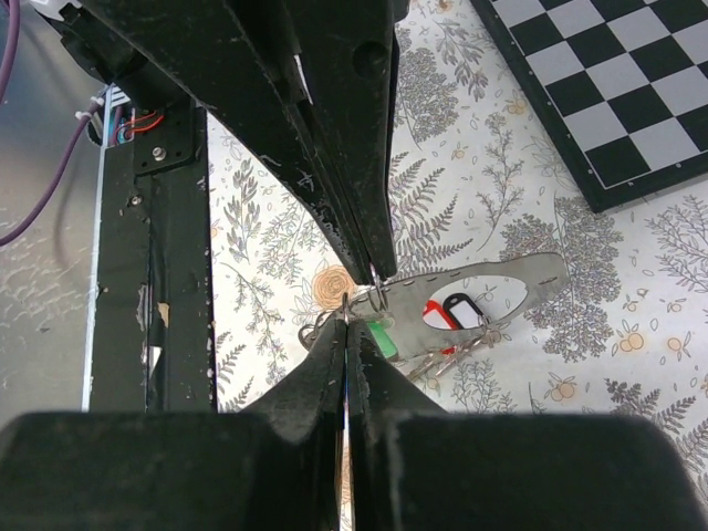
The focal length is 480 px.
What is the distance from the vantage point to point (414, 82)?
0.46 meters

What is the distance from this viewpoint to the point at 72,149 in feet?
1.77

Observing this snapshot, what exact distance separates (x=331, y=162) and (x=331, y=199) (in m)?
0.01

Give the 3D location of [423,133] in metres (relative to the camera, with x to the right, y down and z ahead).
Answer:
(0.063, -0.120, 0.438)

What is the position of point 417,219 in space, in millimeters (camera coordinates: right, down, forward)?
(54, -39, 410)

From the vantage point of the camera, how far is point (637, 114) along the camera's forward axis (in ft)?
1.23

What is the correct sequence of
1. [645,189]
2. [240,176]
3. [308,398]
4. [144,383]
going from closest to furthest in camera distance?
1. [308,398]
2. [645,189]
3. [144,383]
4. [240,176]

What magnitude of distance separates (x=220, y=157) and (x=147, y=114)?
0.11m

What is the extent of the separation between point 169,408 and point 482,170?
33.5cm

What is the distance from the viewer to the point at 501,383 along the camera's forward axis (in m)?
0.35

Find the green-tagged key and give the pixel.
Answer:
(381, 336)

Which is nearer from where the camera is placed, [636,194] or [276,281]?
[636,194]

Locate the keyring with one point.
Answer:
(465, 312)

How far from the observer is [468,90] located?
1.453ft

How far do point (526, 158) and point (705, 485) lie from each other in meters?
0.26

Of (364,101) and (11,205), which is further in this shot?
(11,205)

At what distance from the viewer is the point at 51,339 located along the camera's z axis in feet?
1.50

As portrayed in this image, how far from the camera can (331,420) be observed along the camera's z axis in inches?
2.90

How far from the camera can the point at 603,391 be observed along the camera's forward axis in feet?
1.09
